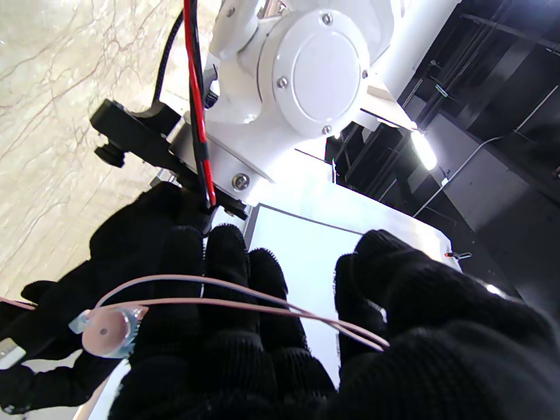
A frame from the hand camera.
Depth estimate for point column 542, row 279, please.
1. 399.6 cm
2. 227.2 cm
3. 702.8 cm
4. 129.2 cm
2. 227.2 cm
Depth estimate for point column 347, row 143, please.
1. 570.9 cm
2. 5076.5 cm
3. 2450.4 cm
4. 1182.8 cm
1. 570.9 cm
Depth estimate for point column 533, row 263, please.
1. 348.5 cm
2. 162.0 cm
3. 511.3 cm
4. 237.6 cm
4. 237.6 cm
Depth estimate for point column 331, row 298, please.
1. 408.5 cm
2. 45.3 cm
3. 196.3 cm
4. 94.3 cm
4. 94.3 cm
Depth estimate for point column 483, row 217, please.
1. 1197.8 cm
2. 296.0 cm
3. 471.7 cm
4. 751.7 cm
2. 296.0 cm
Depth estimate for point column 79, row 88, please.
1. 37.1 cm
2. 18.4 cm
1. 37.1 cm
